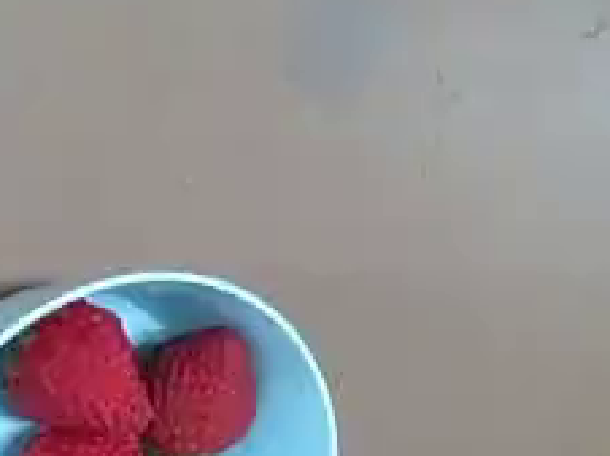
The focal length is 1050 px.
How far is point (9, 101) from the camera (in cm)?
25.1
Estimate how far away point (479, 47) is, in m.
0.34
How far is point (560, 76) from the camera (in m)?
0.37
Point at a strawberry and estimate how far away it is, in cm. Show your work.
Pixel: (68, 371)
Opposite edges: (9, 400), (134, 358)
Apparent size = √((134 − 9)² + (400 − 358)²) = 132 px
Actual size ≈ 3.0 cm
Distance from the camera = focal length × actual size / apparent size = 1050 × 3.0 / 132 = 23.9 cm
